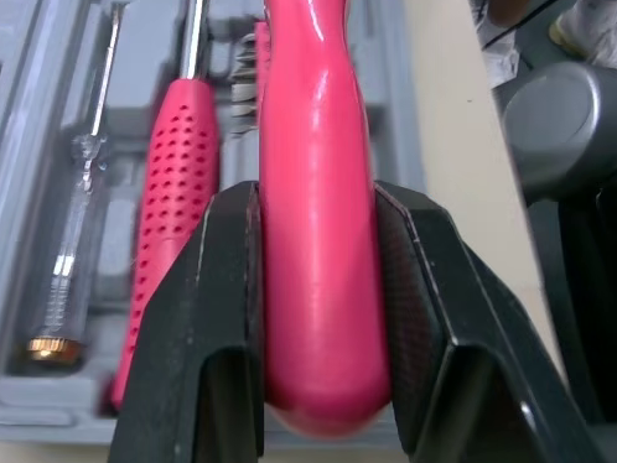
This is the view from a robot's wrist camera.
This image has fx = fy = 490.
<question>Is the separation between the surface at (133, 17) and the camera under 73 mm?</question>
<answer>No.</answer>
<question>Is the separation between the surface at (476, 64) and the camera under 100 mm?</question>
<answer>No.</answer>
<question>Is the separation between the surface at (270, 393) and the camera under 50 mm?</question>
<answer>No.</answer>
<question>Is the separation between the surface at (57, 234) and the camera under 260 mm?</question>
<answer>Yes.</answer>
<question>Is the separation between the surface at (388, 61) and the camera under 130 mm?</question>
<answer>No.</answer>
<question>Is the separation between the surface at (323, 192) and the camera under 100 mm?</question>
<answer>Yes.</answer>
